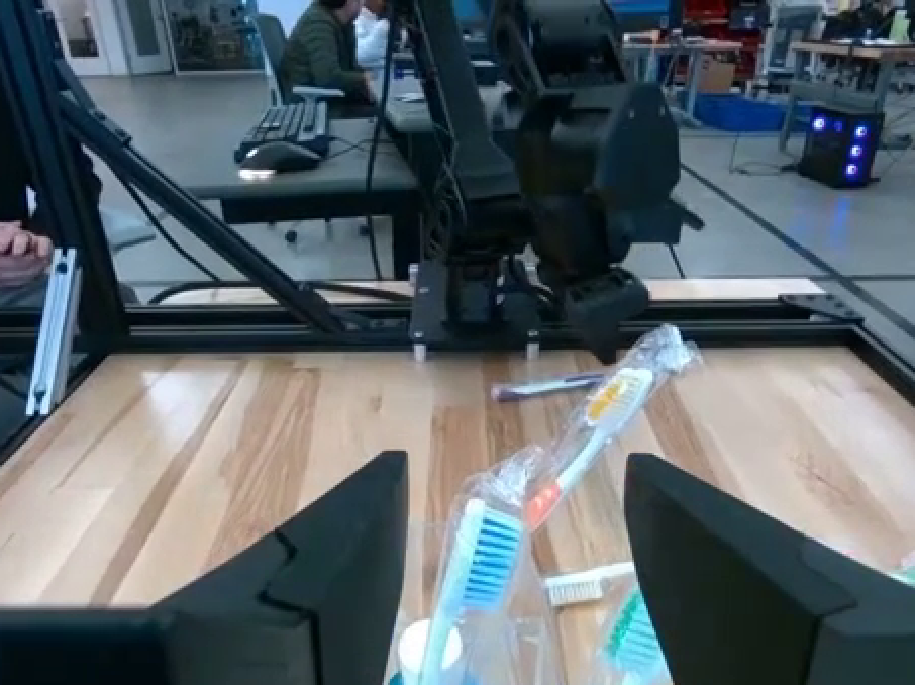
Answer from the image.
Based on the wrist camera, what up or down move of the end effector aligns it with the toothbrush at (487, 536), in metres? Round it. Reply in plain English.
To bring the jaws onto the toothbrush at (487, 536) vertically in the wrist view, the gripper should travel 0.04 m down.
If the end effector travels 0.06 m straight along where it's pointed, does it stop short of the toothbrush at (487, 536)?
no
